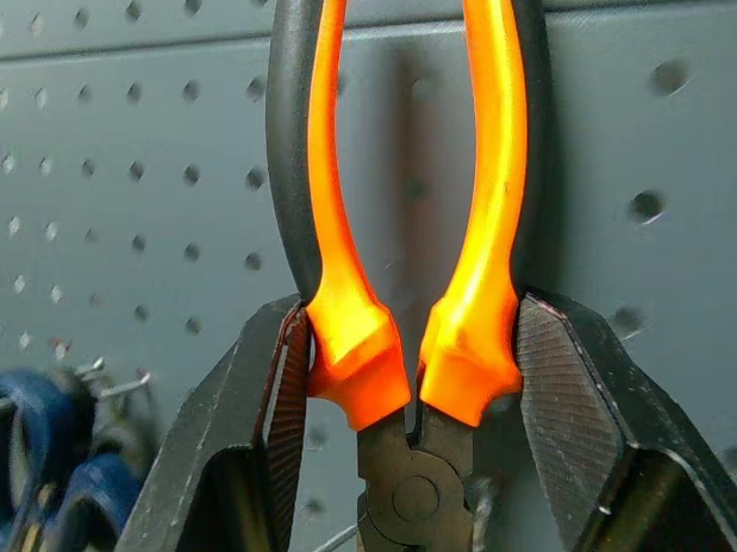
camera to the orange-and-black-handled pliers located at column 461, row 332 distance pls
8.3 cm

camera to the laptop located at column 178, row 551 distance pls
I can't find the laptop in this picture.

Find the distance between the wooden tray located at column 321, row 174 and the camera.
There isn't a wooden tray in this view.

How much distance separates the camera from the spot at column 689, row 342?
10.4 cm

